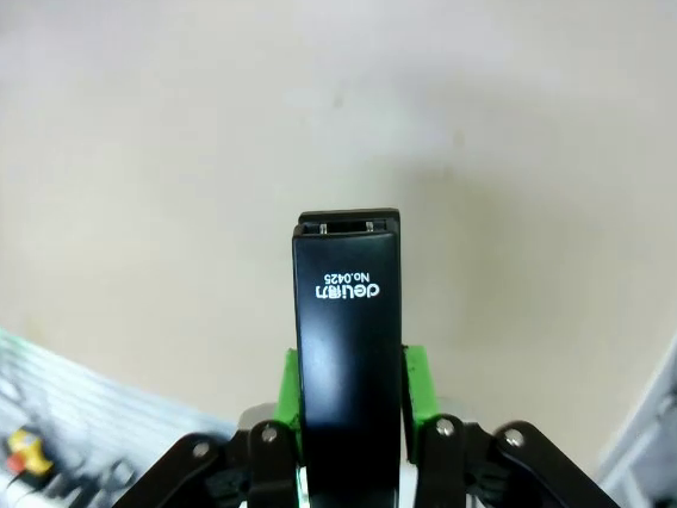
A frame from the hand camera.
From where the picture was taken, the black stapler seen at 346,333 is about 4.5 in away.
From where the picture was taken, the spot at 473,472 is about 4.0 in away.
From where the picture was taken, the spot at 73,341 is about 15.2 in away.
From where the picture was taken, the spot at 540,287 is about 11.2 in away.
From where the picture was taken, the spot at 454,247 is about 11.2 in away.
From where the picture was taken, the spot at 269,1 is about 9.8 in away.
